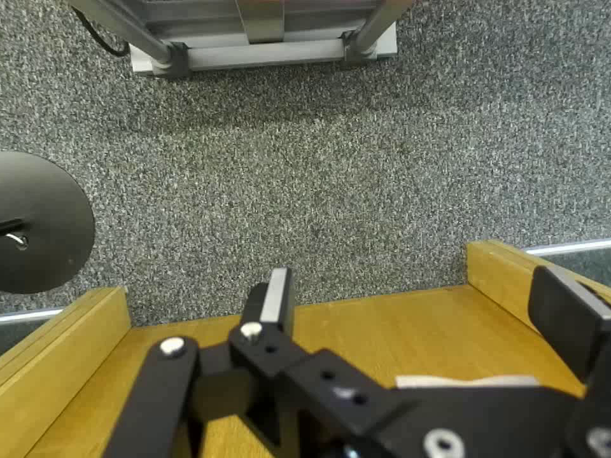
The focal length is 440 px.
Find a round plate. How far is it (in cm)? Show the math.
Position in the image: (3, 186)
Edges: (16, 152), (16, 292)
Size in pixels = 292 − 152 = 140 px
True size ≈ 34.7 cm
Depth = focal length × true size / size in pixels = 440 × 34.7 / 140 = 109.1 cm
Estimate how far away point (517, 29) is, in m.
1.102
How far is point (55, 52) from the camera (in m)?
1.007
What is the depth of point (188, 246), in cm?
112.1
